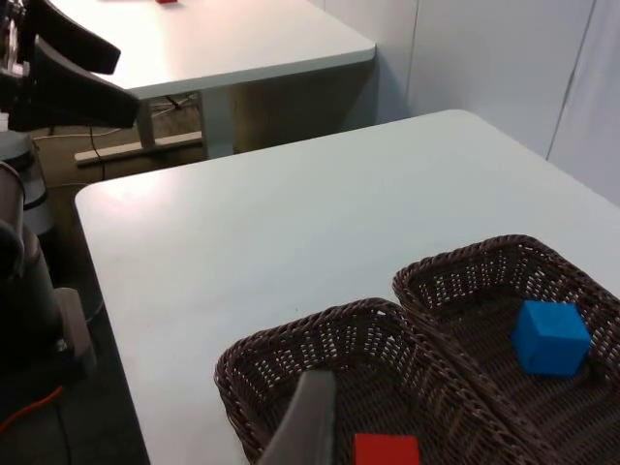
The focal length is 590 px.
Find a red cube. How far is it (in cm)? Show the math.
Location: (387, 450)
Edges: (354, 449), (418, 449)
Size in the image = 418 − 354 = 64 px
Physical size ≈ 4.9 cm
Distance = focal length × physical size ÷ size in the image = 590 × 4.9 ÷ 64 = 45.2 cm
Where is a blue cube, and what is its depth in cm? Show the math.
Location: (551, 337)
Edges: (511, 335), (589, 342)
Size in the image = √((589 − 511)² + (342 − 335)²) = 78 px
Physical size ≈ 7.3 cm
Distance = focal length × physical size ÷ size in the image = 590 × 7.3 ÷ 78 = 55.2 cm
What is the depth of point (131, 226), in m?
0.774
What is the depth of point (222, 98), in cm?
125.9
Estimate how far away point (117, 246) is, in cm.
74.0
